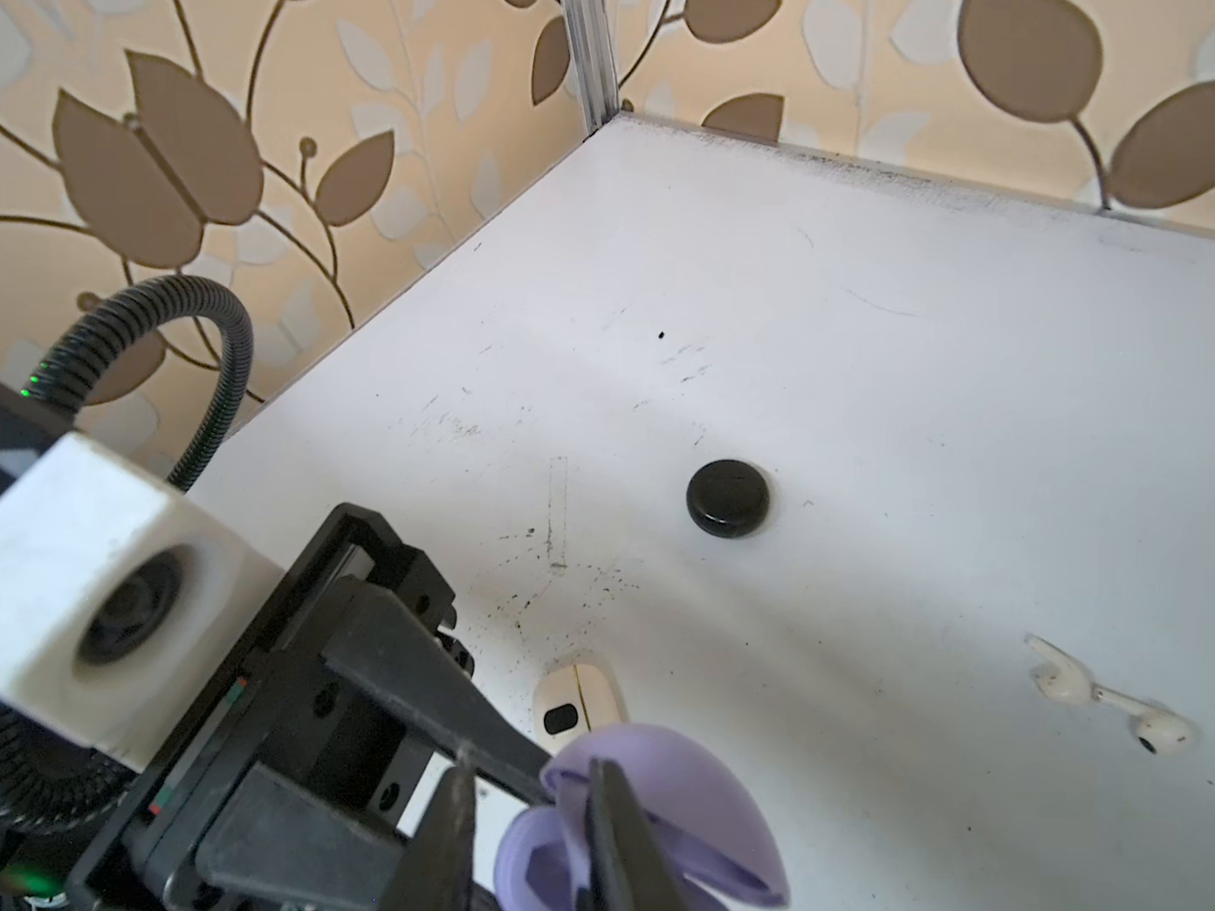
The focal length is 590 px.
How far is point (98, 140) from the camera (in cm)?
45.7
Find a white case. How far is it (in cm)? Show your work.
Position in the image: (575, 697)
Endpoints: (538, 716), (616, 683)
Size in pixels = √((616 − 538)² + (716 − 683)²) = 85 px
True size ≈ 4.5 cm
Distance from the camera = focal length × true size / size in pixels = 590 × 4.5 / 85 = 31.2 cm
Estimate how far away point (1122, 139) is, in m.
0.419
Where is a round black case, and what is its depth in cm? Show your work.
Position in the image: (728, 499)
Endpoints: (686, 499), (770, 499)
Size in pixels = 770 − 686 = 84 px
True size ≈ 4.9 cm
Distance from the camera = focal length × true size / size in pixels = 590 × 4.9 / 84 = 34.4 cm
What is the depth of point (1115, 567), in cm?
30.1
